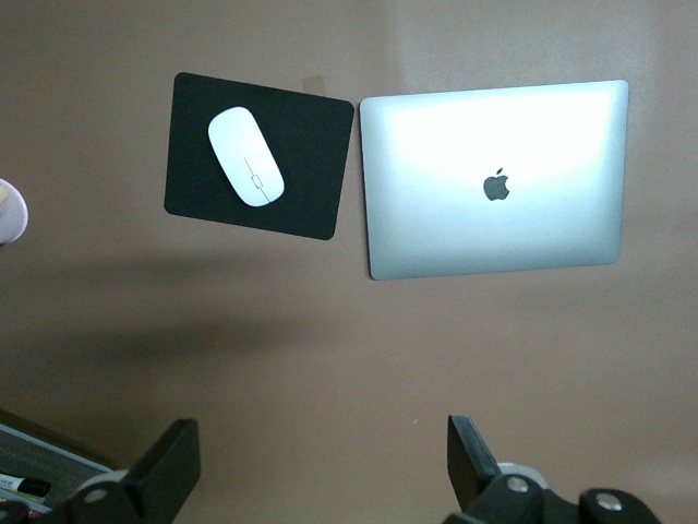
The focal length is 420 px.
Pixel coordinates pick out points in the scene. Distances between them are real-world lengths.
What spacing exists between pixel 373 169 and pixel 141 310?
1.108 feet

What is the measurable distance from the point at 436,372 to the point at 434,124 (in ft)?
1.00

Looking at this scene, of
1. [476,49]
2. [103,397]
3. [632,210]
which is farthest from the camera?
[103,397]

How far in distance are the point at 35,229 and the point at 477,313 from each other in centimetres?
55.2

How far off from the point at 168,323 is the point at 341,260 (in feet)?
0.77

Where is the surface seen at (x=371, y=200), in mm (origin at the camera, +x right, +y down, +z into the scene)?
(22, -78, 496)

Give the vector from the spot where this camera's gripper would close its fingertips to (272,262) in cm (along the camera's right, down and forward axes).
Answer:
(-8.8, -6.7, 35.3)

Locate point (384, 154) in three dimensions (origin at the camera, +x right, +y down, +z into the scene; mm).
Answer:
(37, -129, 485)

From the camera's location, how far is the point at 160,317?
53.2 centimetres

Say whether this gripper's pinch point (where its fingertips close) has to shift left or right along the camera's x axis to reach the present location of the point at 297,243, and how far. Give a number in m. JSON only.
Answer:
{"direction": "left", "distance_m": 0.057}

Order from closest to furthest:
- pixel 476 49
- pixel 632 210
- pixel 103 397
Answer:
pixel 476 49, pixel 632 210, pixel 103 397

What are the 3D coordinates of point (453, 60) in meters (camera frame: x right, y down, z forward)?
(0.113, -0.230, 0.470)

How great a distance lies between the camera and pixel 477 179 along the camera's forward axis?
491 millimetres

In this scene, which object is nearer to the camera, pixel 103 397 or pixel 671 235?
pixel 671 235

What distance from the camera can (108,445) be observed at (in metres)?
0.57

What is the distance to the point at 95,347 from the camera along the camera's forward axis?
1.773 feet

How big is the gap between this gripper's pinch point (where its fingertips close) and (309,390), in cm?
40.4

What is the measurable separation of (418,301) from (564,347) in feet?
0.66

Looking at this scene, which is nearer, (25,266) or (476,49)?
(476,49)

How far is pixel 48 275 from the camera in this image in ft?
1.71

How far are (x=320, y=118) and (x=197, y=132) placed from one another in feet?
0.46

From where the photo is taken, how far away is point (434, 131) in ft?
1.57

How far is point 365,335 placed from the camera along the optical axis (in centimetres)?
53.7

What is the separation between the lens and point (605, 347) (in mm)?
540

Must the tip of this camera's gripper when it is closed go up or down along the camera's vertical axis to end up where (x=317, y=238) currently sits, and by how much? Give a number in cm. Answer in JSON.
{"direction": "up", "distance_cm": 9.6}

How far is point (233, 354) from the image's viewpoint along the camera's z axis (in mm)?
542

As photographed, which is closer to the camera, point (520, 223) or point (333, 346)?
point (520, 223)
